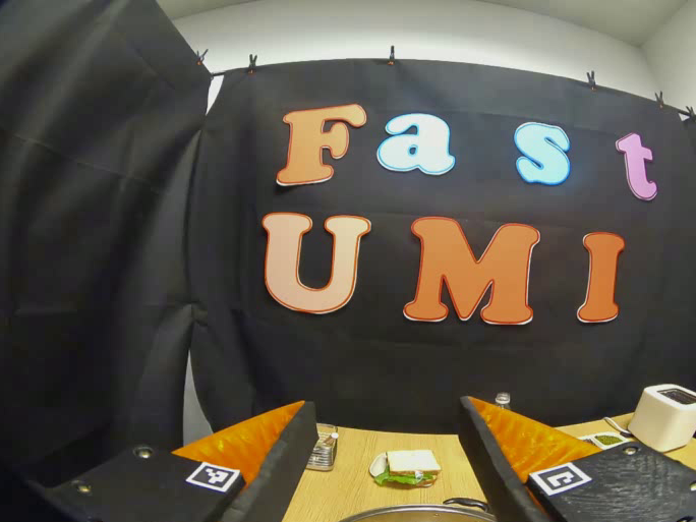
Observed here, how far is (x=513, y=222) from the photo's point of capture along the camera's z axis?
2.532ft

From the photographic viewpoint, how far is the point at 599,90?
0.720 metres

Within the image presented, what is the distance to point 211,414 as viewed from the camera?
2.775ft

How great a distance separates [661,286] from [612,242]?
0.821 ft

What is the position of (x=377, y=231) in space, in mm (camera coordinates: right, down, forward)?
(78, -90, 873)

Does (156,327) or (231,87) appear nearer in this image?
(156,327)

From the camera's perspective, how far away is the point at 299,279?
916 millimetres

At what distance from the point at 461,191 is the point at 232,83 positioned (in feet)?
3.085

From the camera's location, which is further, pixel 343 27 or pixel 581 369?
pixel 343 27

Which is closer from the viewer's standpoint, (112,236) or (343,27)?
(112,236)

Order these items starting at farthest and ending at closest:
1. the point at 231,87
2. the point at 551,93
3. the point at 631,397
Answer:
1. the point at 231,87
2. the point at 551,93
3. the point at 631,397

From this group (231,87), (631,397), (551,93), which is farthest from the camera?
(231,87)

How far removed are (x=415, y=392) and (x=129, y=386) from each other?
786 millimetres

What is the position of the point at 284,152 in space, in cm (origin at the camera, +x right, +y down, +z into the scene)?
(-20.7, -38.3, 95.6)

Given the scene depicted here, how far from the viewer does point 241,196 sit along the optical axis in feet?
3.238

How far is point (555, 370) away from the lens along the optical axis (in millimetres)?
694

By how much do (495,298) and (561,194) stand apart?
0.381m

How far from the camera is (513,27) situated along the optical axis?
37.67 inches

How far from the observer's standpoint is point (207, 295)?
0.915m

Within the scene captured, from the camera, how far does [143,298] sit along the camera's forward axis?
0.768 metres

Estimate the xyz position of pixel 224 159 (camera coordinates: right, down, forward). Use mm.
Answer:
(-420, -373, 979)

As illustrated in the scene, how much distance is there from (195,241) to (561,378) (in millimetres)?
1147

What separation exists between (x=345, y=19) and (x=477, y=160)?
99.9 cm
